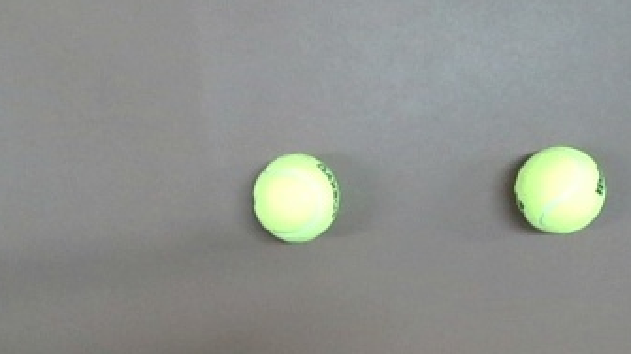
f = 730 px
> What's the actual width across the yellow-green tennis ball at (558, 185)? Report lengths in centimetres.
6.5
